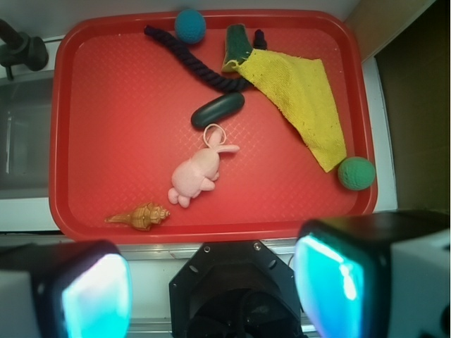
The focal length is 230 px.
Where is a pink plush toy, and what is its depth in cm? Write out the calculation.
Position in the image: (199, 172)
Endpoints: (177, 203), (226, 135)
Size in the image = sqrt((226 - 177)^2 + (203 - 135)^2) = 84 px
Actual size: about 11.3 cm
Distance from the camera = focal length * actual size / size in the image = 230 * 11.3 / 84 = 30.9 cm
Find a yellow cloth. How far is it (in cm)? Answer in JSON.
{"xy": [302, 105], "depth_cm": 30.9}
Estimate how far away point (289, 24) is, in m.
0.333
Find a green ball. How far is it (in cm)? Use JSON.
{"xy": [355, 173], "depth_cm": 28.6}
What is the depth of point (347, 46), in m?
0.325
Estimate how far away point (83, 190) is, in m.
0.315
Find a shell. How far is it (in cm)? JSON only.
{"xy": [141, 216], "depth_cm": 28.8}
